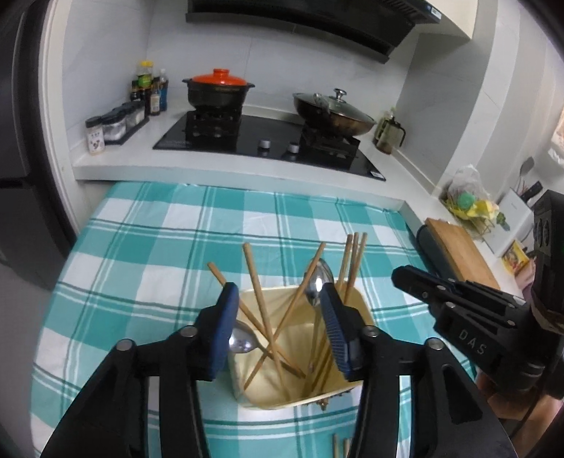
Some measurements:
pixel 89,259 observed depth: 30 cm.
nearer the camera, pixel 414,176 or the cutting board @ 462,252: The cutting board @ 462,252.
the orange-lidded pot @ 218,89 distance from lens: 55 cm.
